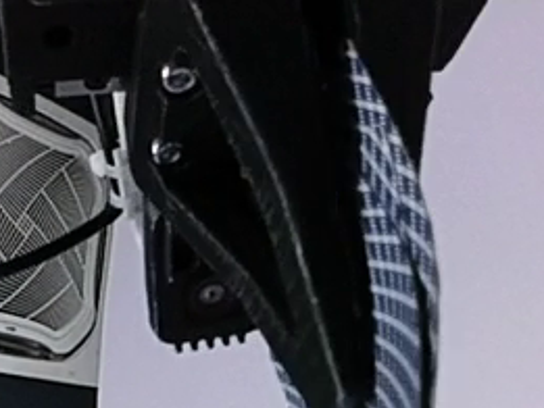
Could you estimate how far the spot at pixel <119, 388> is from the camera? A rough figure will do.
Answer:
Its depth is about 94cm.
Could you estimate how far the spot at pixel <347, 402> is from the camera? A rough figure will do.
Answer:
Its depth is about 10cm.
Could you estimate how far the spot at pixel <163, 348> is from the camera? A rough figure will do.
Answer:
Its depth is about 91cm.
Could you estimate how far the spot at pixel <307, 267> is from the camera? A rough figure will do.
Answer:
Its depth is about 10cm.
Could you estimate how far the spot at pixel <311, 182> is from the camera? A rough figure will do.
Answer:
Its depth is about 10cm.
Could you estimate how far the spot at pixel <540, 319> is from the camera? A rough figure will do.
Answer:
Its depth is about 67cm.
